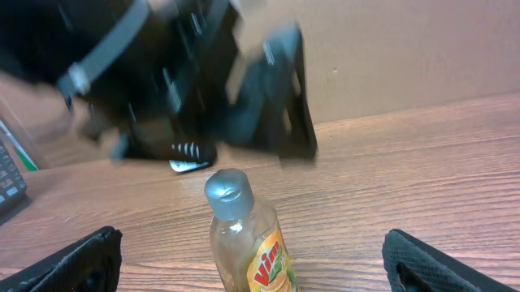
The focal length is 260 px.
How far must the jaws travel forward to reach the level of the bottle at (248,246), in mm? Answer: 67 mm
